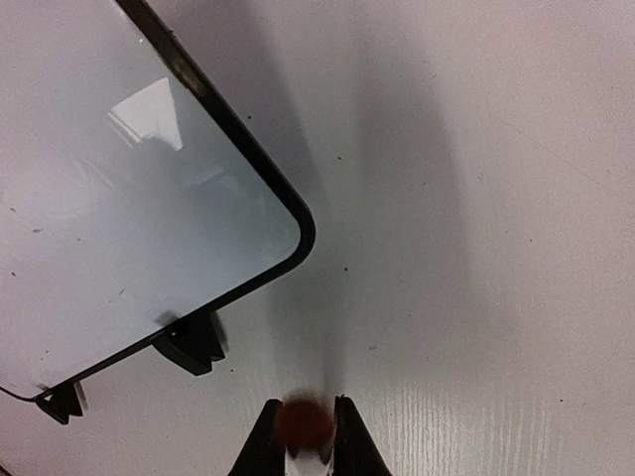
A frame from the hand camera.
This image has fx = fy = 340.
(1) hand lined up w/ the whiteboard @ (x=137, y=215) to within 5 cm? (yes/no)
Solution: no
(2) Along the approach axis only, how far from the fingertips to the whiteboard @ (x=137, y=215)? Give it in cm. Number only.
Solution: 4.4
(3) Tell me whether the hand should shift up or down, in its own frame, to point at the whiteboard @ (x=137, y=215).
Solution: up
